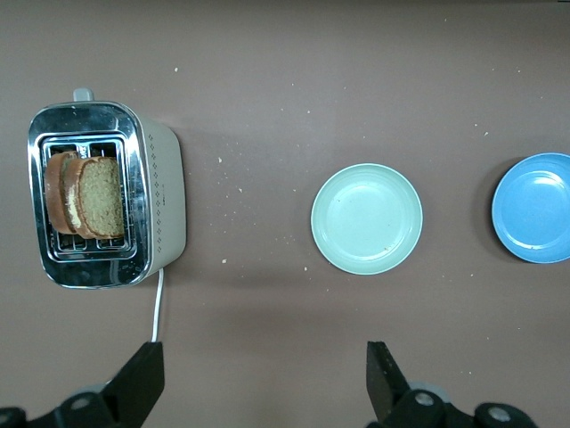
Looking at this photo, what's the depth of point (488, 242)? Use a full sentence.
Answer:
The range from the camera to point (488, 242) is 638 mm.
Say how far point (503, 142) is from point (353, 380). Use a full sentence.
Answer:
The straight-line distance between point (503, 142) and point (353, 380) is 525 mm.
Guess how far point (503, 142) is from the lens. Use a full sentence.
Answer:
Point (503, 142) sits 622 mm from the camera.
